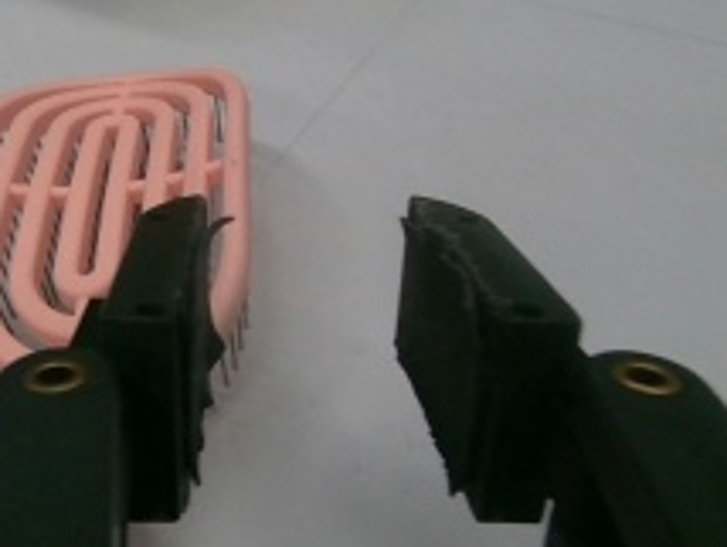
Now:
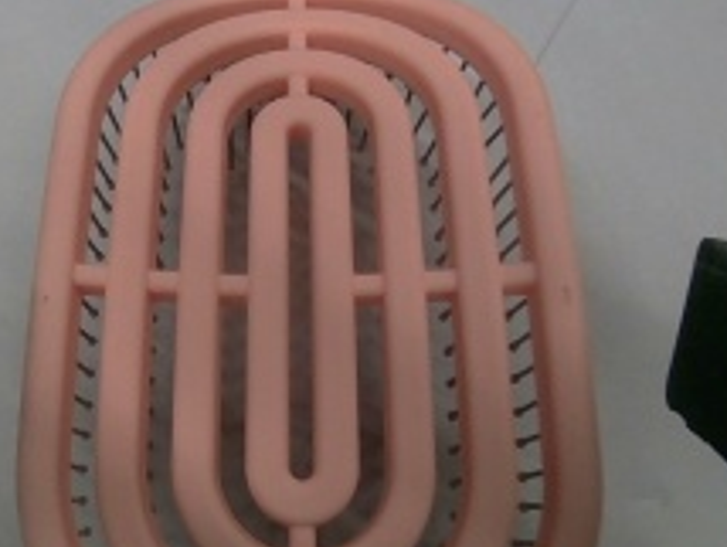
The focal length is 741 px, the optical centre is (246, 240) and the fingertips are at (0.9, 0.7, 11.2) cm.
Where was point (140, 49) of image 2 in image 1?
[26, 100]
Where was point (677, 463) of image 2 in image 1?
[372, 329]
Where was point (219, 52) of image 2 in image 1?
[75, 102]
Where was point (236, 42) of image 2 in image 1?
[86, 97]
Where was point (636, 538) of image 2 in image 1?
[345, 368]
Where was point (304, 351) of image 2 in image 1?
[100, 228]
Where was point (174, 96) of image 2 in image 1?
[45, 119]
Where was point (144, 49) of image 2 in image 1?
[29, 100]
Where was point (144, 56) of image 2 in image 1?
[29, 103]
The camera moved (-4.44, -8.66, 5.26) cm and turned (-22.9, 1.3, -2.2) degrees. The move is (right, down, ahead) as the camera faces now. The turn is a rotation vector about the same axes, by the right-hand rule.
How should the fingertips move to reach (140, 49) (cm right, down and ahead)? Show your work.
Same point in image 1: (26, 100)
Lens distortion: small
Without the rotation = (26, 100) rotated by (22.9, -1.3, 2.2) degrees = (-22, -266)
Shift in y = -266 − 49 = -315 px
Pixels from centre = -266 − 240 = -506 px
Depth = (focal length × move down − pixels from centre × move ahead) / shift = (741 × (-8.66) − (-506) × 5.26) / (-315) = (-6417.06 − (-2661.56)) / (-315) = -3755.5 / (-315) = 11.9 cm
Right of the camera = (x − centre x) × depth / focal length = (140 − 246) × 11.9 / 741 = -1.7 cm
Down from the camera = (y − centre y) × depth / focal length = (49 − 240) × 11.9 / 741 = -3.1 cm
From the fingertips = (right, down, depth) − fingertips = (-1.7, -3.1, 11.9) − (0.9, 0.7, 11.2) = (-2.6, -3.8, 0.7) cm
Would the fingertips close on that exact spot? no
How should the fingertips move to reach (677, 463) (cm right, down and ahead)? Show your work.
Same point in image 1: (372, 329)
Lens distortion: small
Without the rotation = (372, 329) rotated by (22.9, -1.3, 2.2) degrees = (361, 32)
Shift in y = 32 − 463 = -431 px
Pixels from centre = 32 − 240 = -208 px
Depth = (focal length × move down − pixels from centre × move ahead) / shift = (741 × (-8.66) − (-208) × 5.26) / (-431) = (-6417.06 − (-1094.08)) / (-431) = -5322.98 / (-431) = 12.4 cm
Right of the camera = (x − centre x) × depth / focal length = (677 − 246) × 12.4 / 741 = 7.2 cm
Down from the camera = (y − centre y) × depth / focal length = (463 − 240) × 12.4 / 741 = 3.7 cm
From the fingertips = (right, down, depth) − fingertips = (7.2, 3.7, 12.4) − (0.9, 0.7, 11.2) = (6.3, 3.0, 1.2) cm
Would the fingertips close on that exact spot? no
